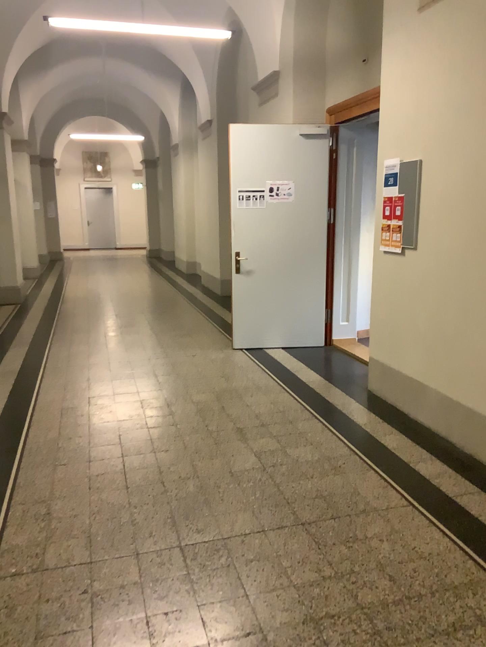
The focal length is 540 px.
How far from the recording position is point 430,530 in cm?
257

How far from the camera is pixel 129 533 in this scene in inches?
101

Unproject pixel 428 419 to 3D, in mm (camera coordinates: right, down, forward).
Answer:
(1303, 724, 3775)

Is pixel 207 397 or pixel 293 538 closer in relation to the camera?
pixel 293 538

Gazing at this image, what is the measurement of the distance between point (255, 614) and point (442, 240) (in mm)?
2495

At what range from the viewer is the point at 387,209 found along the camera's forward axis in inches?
156

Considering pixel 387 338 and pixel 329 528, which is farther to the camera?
pixel 387 338

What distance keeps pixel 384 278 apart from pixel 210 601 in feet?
9.01

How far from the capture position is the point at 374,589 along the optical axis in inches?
85.8

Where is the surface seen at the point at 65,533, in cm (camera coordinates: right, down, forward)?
(-84, 104, 257)

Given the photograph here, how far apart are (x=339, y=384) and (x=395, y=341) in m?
0.74

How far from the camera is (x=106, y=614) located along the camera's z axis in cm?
206

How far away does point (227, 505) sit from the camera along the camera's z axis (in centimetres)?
282

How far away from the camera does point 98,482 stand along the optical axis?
304 centimetres

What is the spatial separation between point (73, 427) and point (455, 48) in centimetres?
350

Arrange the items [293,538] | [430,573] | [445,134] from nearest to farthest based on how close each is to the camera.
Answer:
1. [430,573]
2. [293,538]
3. [445,134]

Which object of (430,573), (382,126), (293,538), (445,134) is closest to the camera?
(430,573)

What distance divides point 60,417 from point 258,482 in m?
1.74

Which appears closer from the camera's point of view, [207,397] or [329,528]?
[329,528]

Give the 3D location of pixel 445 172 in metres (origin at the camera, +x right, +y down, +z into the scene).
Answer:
(1.29, -0.92, 3.41)

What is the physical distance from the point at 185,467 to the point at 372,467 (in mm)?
1118

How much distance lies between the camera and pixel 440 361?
142 inches

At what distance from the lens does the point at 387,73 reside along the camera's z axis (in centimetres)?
396
